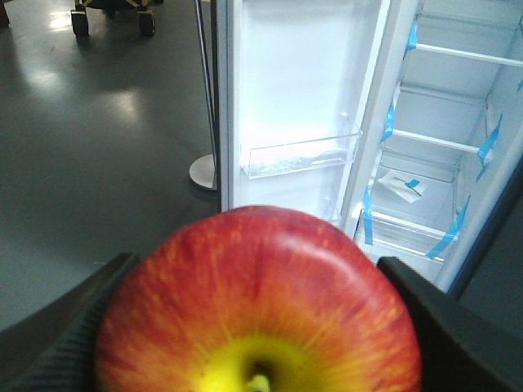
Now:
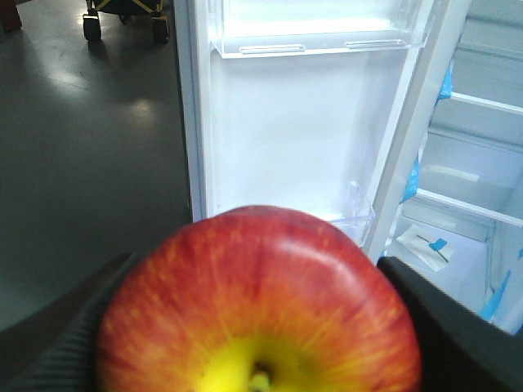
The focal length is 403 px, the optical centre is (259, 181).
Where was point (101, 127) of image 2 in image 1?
[99, 113]
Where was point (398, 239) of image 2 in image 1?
[379, 180]
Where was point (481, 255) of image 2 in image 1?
[448, 191]
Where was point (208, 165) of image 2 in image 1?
[236, 94]
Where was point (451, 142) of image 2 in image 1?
[419, 98]
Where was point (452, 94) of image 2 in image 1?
[417, 45]
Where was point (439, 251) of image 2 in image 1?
[413, 188]
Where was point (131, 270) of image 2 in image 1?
on the gripper
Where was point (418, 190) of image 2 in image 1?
[394, 131]
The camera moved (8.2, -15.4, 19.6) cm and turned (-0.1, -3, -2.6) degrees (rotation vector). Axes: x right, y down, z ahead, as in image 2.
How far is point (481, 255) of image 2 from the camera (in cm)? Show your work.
Same point in image 1: (448, 191)
Lens distortion: small
Without the rotation = (448, 191) rotated by (0.1, 3, 2.6) degrees = (474, 200)
Disparity in y = 200 - 255 = -55 px
Pixels from centre = 200 - 181 = 19 px
Depth = (focal length * move down - pixels from centre * move ahead) / disparity = (403 * (-15.4) - 19 * 19.6) / (-55) = (-6206.2 - 372.4) / (-55) = -6578.6 / (-55) = 119.6 cm
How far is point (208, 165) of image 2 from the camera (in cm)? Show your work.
Same point in image 1: (236, 94)
Lens distortion: small
Without the rotation = (236, 94) rotated by (0.1, 3, 2.6) degrees = (261, 93)
Disparity in y = 93 - 165 = -72 px
Pixels from centre = 93 - 181 = -88 px
Depth = (focal length * move down - pixels from centre * move ahead) / disparity = (403 * (-15.4) - (-88) * 19.6) / (-72) = (-6206.2 - (-1724.8)) / (-72) = -4481.4 / (-72) = 62.2 cm
